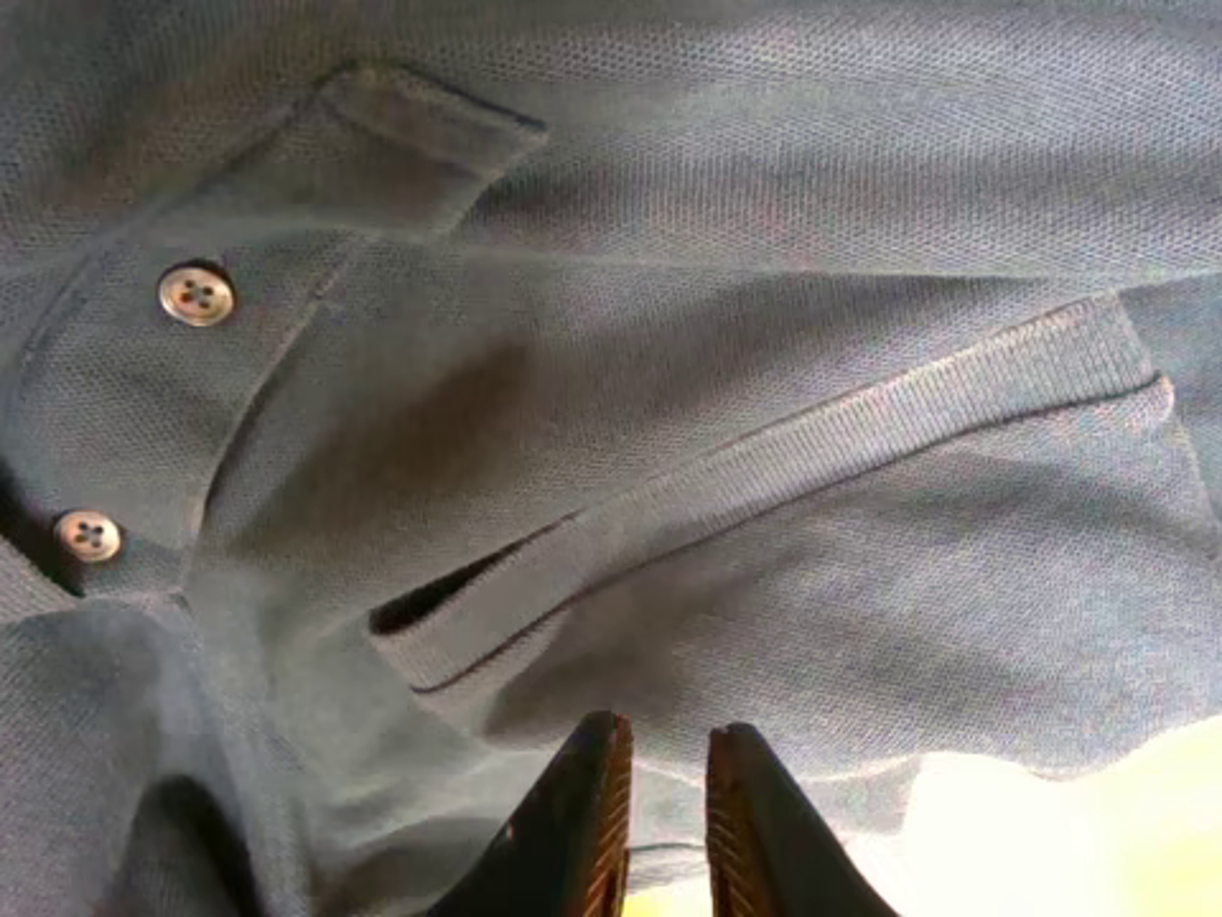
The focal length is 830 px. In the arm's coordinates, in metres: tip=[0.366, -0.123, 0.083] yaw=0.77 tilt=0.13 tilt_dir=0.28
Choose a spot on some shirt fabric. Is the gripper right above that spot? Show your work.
Shirt fabric: at (838, 370)
Where the gripper would land: (628, 441)
Error right in the picture ≈ 0.042 m
Error up in the picture ≈ 0.013 m
Picture right, in the arm's axes = (cos(yaw), sin(yaw)) = (cos(0.77), sin(0.77)) = (0.718, 0.696)
Picture up, in the arm's axes = (-sin(yaw), cos(yaw)) = (-0.696, 0.718)
Move = error right × picture right + error up × picture up = 0.042 × (0.718, 0.696) + 0.013 × (-0.696, 0.718) = (0.021, 0.039) m
Goal = tip + move = (0.366, -0.123) + (0.021, 0.039) = (0.387, -0.084) m
Length of the move = √(0.021² + 0.039²) = 0.044 m
Lined up (within 0.02 m)? 0.044 ≥ 0.02, so no
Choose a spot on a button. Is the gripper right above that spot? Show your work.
Button: at (182, 281)
Where the gripper would land: (628, 441)
Error right in the picture ≈ -0.075 m
Error up in the picture ≈ 0.034 m
Picture right, in the arm's axes = (cos(yaw), sin(yaw)) = (cos(0.77), sin(0.77)) = (0.718, 0.696)
Picture up, in the arm's axes = (-sin(yaw), cos(yaw)) = (-0.696, 0.718)
Move = error right × picture right + error up × picture up = -0.075 × (0.718, 0.696) + 0.034 × (-0.696, 0.718) = (-0.078, -0.028) m
Goal = tip + move = (0.366, -0.123) + (-0.078, -0.028) = (0.288, -0.151) m
Length of the move = √((-0.078)² + (-0.028)²) = 0.083 m
Lined up (within 0.02 m)? 0.083 ≥ 0.02, so no
